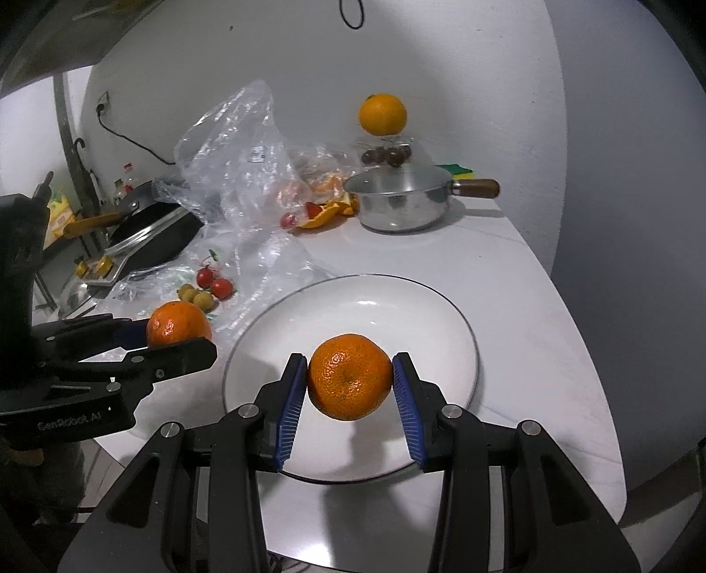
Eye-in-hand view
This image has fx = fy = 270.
In reality, the orange at (x=349, y=381) is 3.6 cm wide.
Between the steel pot at (x=408, y=198) and the white plate at (x=398, y=313), the distance is 17.0 cm.
Ranking the white plate and the steel pot at (x=408, y=198) by depth, the farther comes out as the steel pot.
